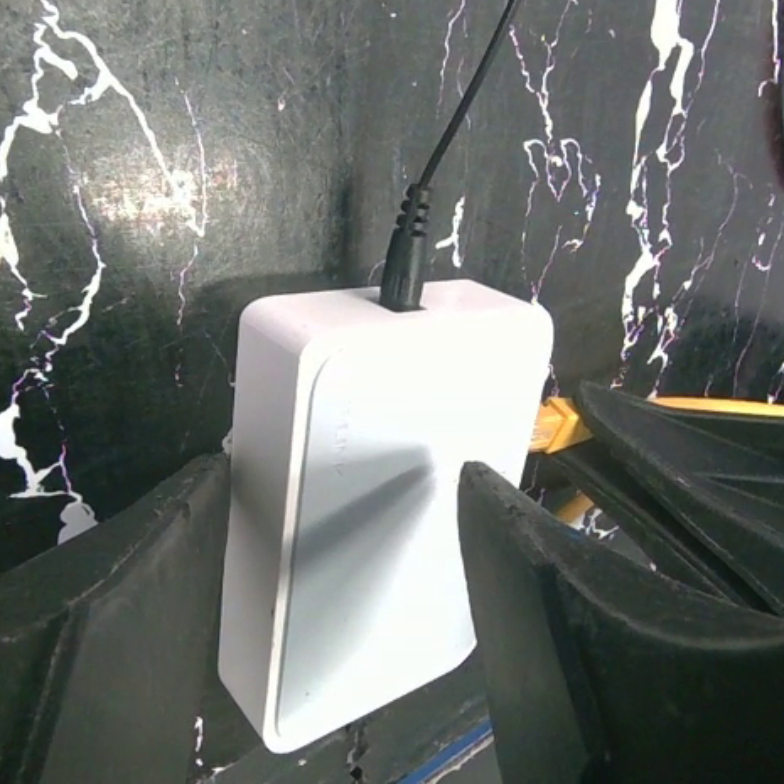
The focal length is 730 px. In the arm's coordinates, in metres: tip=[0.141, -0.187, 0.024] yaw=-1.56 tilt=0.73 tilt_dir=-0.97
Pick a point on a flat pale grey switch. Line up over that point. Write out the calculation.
Flat pale grey switch: pixel (375, 496)
Spot straight below the gripper: (339, 473)
Error right in the image ≈ 0.004 m
Error up in the image ≈ -0.003 m
Image right, in the arm's axes = (cos(yaw), sin(yaw)) = (cos(-1.56), sin(-1.56)) = (0.011, -1.000)
Image up, in the arm's axes = (-sin(yaw), cos(yaw)) = (1.000, 0.011)
Move = error right × image right + error up × image up = 0.004 × (0.011, -1.000) + (-0.003) × (1.000, 0.011) = (-0.003, -0.004) m
Target = tip + move = (0.141, -0.187) + (-0.003, -0.004) = (0.138, -0.191) m
Length of the move = √((-0.003)² + (-0.004)²) = 0.005 m
Lined up before the move (within 0.02 m)? 0.005 < 0.02, so yes
